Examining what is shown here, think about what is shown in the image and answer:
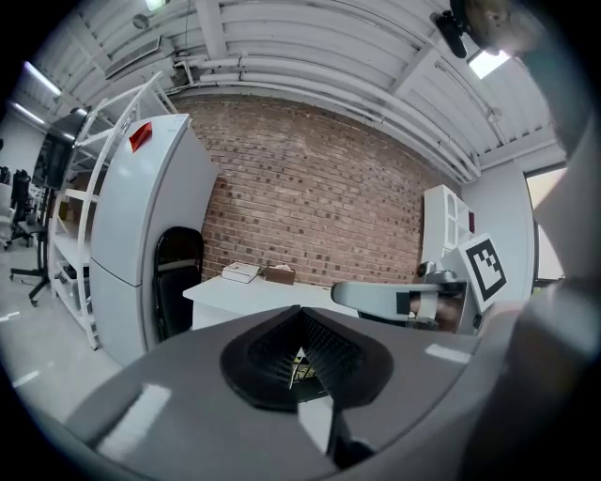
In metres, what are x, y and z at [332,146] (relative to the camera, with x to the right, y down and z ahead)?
(0.319, -0.938, 1.250)

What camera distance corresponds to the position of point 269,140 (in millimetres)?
1154

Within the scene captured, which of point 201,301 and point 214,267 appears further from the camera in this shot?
point 214,267

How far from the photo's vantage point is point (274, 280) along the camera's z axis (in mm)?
974

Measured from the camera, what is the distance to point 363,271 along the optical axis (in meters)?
1.238

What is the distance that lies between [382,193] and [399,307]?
4.987 ft

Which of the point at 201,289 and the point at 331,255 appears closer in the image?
the point at 201,289

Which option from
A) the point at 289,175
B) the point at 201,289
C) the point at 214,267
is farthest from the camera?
the point at 289,175

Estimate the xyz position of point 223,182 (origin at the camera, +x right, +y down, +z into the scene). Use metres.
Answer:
(-0.656, -0.487, 1.076)

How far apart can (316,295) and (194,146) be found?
118.9 centimetres

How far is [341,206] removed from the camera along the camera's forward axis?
1228 mm

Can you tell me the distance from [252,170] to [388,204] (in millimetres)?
1362

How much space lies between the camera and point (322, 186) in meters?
1.209

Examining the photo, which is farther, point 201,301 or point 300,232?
point 300,232

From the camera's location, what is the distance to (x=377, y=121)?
128.0cm

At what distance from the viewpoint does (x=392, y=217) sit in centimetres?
131.8

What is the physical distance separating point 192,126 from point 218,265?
1479 mm

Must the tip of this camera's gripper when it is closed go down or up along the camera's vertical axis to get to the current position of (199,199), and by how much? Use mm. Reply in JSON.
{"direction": "up", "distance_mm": 333}

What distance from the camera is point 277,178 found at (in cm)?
114.9

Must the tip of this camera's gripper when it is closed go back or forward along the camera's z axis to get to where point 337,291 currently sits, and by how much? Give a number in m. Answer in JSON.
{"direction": "forward", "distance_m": 0.033}

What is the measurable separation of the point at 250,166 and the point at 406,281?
1.953m

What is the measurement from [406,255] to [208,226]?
1946mm

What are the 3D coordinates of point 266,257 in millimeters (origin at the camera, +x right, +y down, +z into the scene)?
(-277, 145, 1107)

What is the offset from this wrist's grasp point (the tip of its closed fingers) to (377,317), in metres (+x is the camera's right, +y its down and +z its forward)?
(0.066, 0.022, 0.009)

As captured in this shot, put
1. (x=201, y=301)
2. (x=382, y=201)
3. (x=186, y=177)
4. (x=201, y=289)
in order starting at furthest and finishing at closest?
(x=382, y=201) > (x=186, y=177) > (x=201, y=289) > (x=201, y=301)

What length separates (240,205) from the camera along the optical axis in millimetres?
1093

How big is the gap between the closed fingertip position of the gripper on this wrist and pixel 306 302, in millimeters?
666
